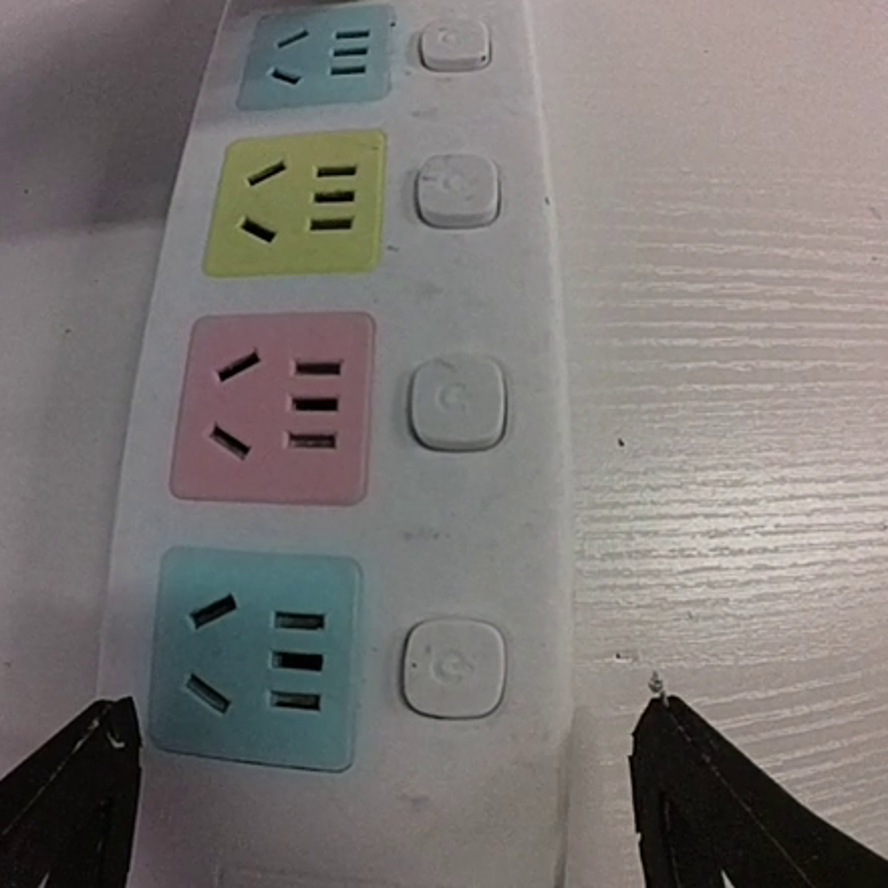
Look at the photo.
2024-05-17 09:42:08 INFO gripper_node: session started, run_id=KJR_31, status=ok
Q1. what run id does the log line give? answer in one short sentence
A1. the run id is KJR_31.

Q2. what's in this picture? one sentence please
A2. a white power strip with blue, yellow and pink socket panels and a white button beside each one lies on a pale wood-grain surface, with dark gripper tips at the bottom corners.

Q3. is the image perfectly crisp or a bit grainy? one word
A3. grainy

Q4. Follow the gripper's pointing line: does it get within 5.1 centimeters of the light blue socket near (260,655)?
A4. yep

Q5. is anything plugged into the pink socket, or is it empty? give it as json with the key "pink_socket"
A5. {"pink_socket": "empty"}

